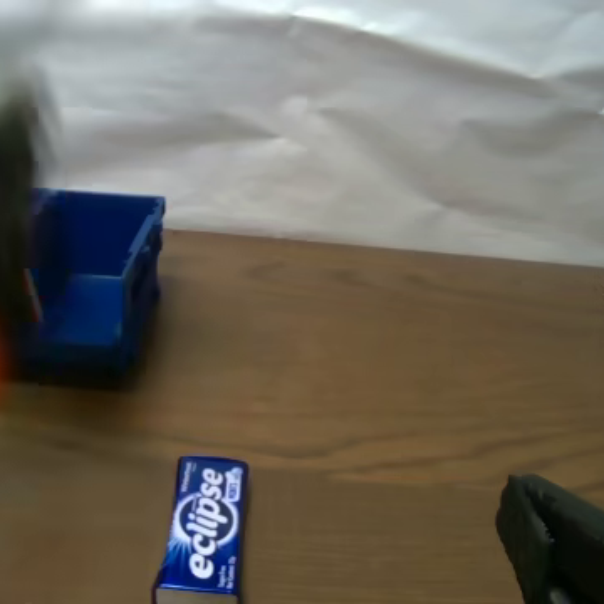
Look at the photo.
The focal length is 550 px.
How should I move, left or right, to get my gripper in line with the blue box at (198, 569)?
Left.
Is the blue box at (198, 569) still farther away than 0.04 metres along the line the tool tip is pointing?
Yes.
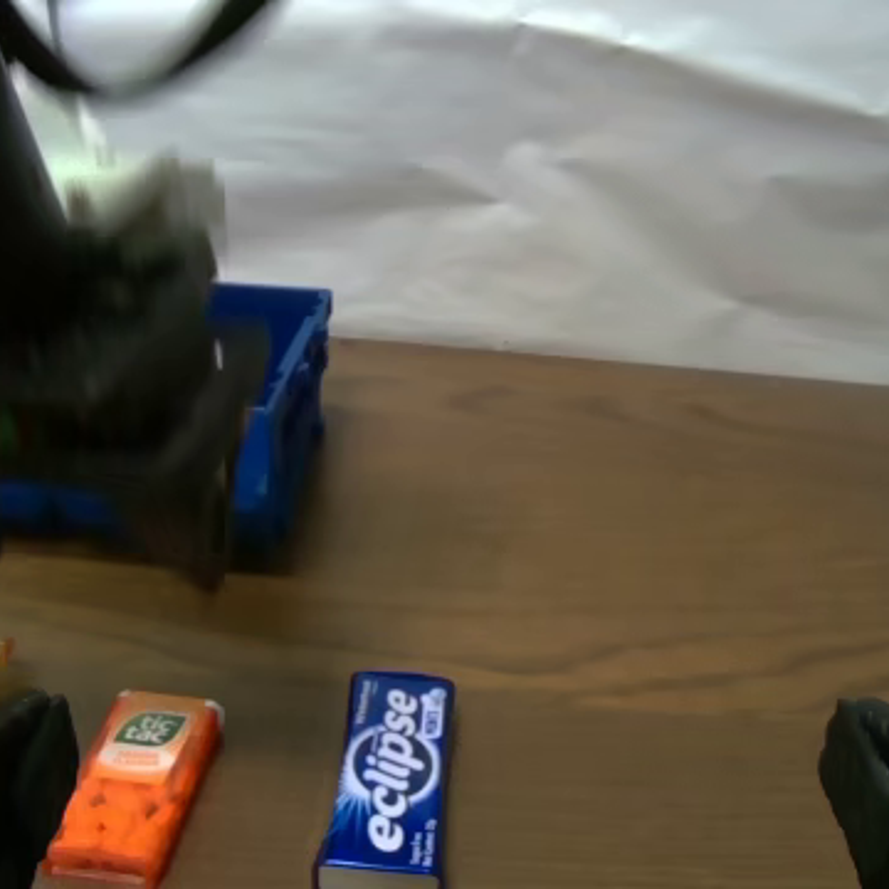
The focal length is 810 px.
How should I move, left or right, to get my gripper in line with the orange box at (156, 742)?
Left.
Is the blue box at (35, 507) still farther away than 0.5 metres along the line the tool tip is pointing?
No.
